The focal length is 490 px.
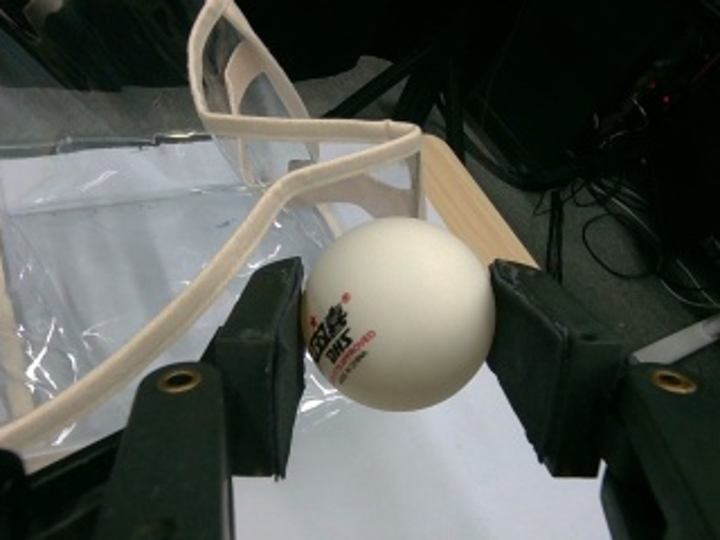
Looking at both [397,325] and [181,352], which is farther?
[181,352]

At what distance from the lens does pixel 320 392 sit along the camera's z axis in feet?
1.100

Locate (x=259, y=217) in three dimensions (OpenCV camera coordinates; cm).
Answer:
(-3.5, -1.9, 17.3)

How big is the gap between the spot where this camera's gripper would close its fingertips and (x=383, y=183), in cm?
13.6

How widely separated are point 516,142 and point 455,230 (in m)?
1.194

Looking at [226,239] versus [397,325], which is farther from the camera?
[226,239]

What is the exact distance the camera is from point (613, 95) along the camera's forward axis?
61.46 inches

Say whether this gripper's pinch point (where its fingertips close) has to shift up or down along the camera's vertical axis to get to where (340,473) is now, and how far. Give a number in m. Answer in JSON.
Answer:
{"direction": "down", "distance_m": 0.122}

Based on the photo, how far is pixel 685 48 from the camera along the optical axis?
1.545 m

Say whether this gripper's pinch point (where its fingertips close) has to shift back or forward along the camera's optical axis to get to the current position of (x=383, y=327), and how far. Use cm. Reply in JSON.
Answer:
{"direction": "back", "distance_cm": 3.0}

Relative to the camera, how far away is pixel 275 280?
92mm

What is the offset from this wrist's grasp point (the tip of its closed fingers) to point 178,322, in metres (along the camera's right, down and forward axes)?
(-0.061, 0.009, 0.029)

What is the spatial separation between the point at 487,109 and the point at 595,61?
330 millimetres

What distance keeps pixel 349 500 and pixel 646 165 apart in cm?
184.9

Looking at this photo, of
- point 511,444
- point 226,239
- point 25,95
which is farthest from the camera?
point 226,239

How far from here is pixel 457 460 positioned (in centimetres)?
33.8

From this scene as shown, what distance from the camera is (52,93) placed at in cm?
27.0

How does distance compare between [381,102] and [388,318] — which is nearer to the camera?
[388,318]

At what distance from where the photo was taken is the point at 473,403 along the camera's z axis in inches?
14.47

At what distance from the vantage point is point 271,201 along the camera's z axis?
7.09 inches

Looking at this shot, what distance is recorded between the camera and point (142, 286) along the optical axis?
0.339 meters

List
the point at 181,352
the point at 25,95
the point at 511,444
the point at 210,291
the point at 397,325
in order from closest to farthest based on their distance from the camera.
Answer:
the point at 397,325 < the point at 210,291 < the point at 25,95 < the point at 181,352 < the point at 511,444

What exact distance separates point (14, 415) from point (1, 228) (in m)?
0.133

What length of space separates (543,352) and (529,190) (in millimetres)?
1687

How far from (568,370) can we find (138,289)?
1.065 ft

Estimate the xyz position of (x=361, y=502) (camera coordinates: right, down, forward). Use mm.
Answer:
(1, 144, 303)

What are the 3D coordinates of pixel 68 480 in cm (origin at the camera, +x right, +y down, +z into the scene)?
(-3.7, 2.6, 6.1)
